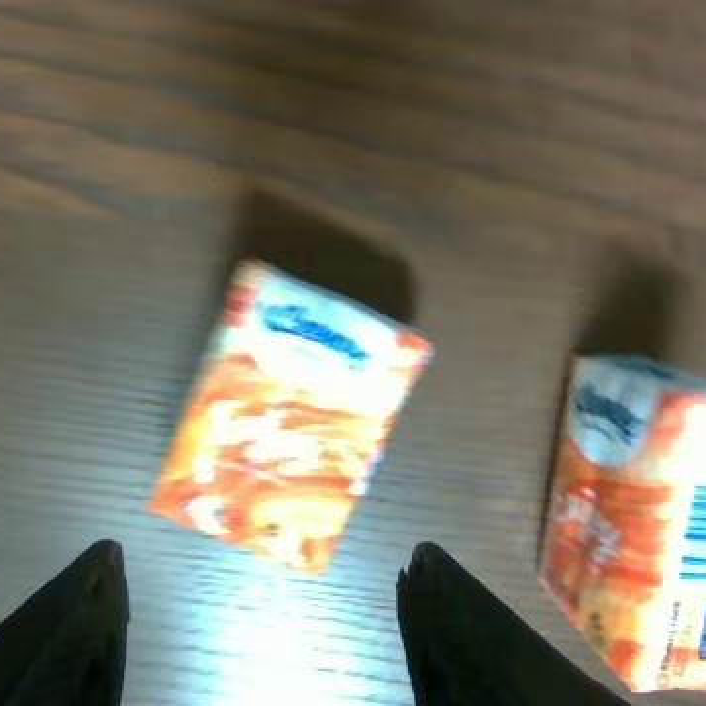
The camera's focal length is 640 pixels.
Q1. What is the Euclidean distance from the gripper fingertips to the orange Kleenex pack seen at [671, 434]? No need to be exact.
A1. 11 cm

